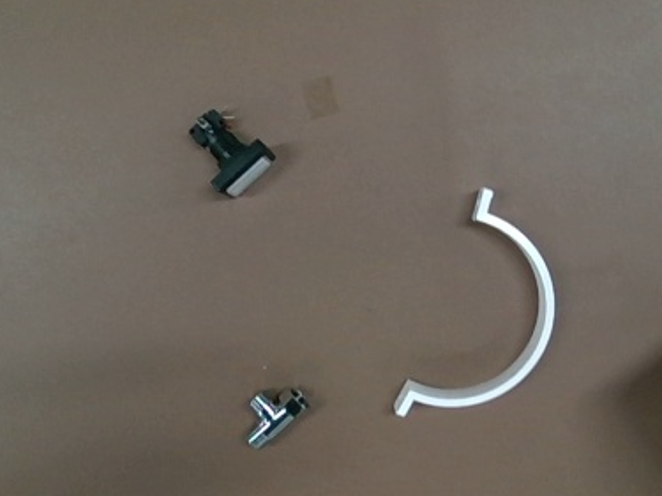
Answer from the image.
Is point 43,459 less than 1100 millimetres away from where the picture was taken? Yes
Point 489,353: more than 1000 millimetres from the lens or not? No
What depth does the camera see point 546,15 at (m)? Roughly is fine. Roughly 0.54 metres
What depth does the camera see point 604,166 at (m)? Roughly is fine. Roughly 0.55 metres
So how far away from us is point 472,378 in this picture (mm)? Roughly 562 millimetres
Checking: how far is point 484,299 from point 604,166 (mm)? Roughly 141 millimetres
